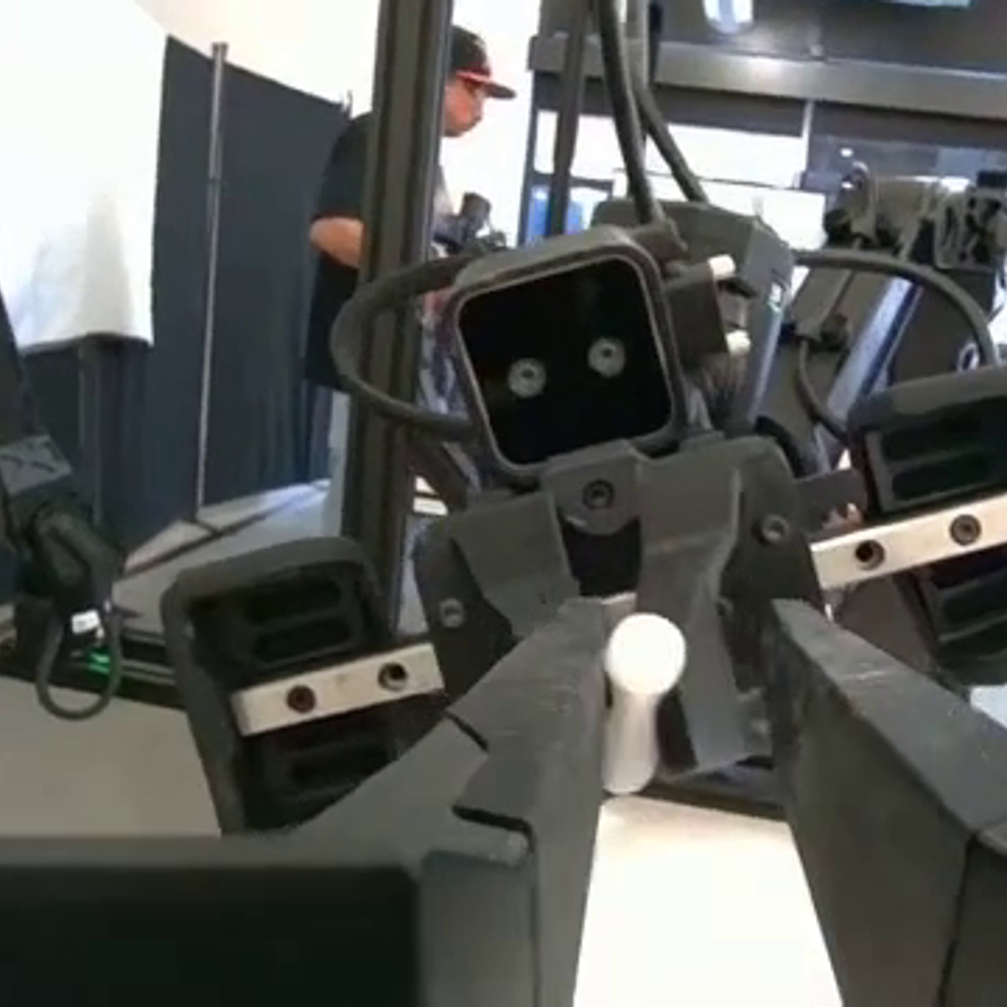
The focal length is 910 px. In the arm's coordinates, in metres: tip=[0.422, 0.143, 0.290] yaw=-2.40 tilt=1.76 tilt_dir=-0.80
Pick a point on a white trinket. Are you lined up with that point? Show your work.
White trinket: at (644, 667)
Where the gripper would land if lowered straight down: (690, 752)
Error right in the picture ≈ -0.008 m
Error up in the picture ≈ -0.005 m, after correcting for the viewing angle (in raw pixels, the point is above the landing spot)
Picture right, in the arm's axes = (cos(yaw), sin(yaw)) = (cos(-2.40), sin(-2.40)) = (-0.737, -0.675)
Picture up, in the arm's axes = (-sin(yaw), cos(yaw)) = (0.675, -0.737)
Move = error right × picture right + error up × picture up = -0.008 × (-0.737, -0.675) + (-0.005) × (0.675, -0.737) = (0.003, 0.009) m
Goal = tip + move = (0.422, 0.143) + (0.003, 0.009) = (0.425, 0.152) m
Distance to move = √(0.003² + 0.009²) = 0.009 m
Lined up (within 0.02 m)? 0.009 < 0.02, so yes
